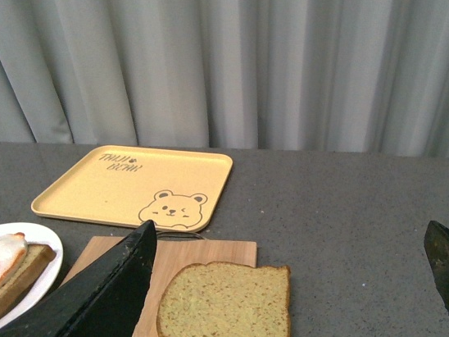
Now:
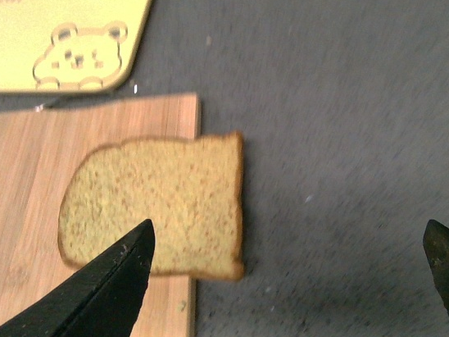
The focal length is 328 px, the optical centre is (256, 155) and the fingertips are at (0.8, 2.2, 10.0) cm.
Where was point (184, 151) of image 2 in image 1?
[251, 273]
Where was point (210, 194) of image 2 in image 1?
[269, 303]
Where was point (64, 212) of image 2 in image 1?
[163, 304]
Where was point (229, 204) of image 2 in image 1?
[282, 311]
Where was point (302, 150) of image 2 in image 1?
[328, 288]
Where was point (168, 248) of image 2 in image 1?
[238, 336]
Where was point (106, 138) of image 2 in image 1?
[191, 261]
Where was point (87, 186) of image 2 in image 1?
[181, 288]
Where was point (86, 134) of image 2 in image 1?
[177, 258]
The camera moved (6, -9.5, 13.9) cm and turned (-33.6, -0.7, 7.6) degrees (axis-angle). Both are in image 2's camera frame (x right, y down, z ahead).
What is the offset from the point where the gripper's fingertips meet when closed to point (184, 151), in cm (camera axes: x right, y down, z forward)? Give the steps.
Same point in image 1: (251, 273)
Lens distortion: small
With the camera's turn undone = (251, 273) rotated by (33.6, 0.7, -7.6) degrees = (258, 74)
Shift in y = 74 - 151 = -77 px
Pixels from centre = 74 - 155 = -81 px
Depth = (focal length * move down - pixels from centre * move ahead) / shift = (328 * (-9.5) - (-81) * 13.9) / (-77) = (-3116 - (-1125.9)) / (-77) = -1990.1 / (-77) = 25.8 cm
Right of the camera = (x - centre x) * depth / focal length = (184 - 256) * 25.8 / 328 = -5.7 cm
Down from the camera = (y - centre y) * depth / focal length = (151 - 155) * 25.8 / 328 = -0.3 cm
From the fingertips = (right, down, depth) - fingertips = (-5.7, -0.3, 25.8) - (0.8, 2.2, 10.0) = (-6.5, -2.5, 15.8) cm
Would closing now pinch that exact spot? no
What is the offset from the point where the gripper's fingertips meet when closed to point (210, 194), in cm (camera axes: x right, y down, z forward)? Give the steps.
Same point in image 1: (269, 303)
Lens distortion: small
With the camera's turn undone = (269, 303) rotated by (33.6, 0.7, -7.6) degrees = (278, 99)
Shift in y = 99 - 194 = -95 px
Pixels from centre = 99 - 155 = -56 px
Depth = (focal length * move down - pixels from centre * move ahead) / shift = (328 * (-9.5) - (-56) * 13.9) / (-95) = (-3116 - (-778.4)) / (-95) = -2337.6 / (-95) = 24.6 cm
Right of the camera = (x - centre x) * depth / focal length = (210 - 256) * 24.6 / 328 = -3.5 cm
Down from the camera = (y - centre y) * depth / focal length = (194 - 155) * 24.6 / 328 = 2.9 cm
From the fingertips = (right, down, depth) - fingertips = (-3.5, 2.9, 24.6) - (0.8, 2.2, 10.0) = (-4.3, 0.7, 14.6) cm
Would closing now pinch that exact spot? no
